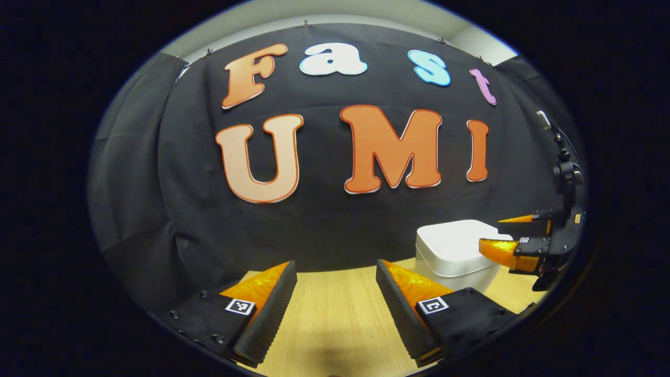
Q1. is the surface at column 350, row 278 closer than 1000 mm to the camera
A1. Yes

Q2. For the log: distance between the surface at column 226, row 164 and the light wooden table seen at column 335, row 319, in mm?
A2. Approx. 609 mm

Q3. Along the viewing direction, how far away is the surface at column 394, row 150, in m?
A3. Approx. 0.465 m

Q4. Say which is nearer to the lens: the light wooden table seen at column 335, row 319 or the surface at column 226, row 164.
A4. The light wooden table seen at column 335, row 319

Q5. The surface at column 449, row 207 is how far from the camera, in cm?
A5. Approx. 54.1 cm

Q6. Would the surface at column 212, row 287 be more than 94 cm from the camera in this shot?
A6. No

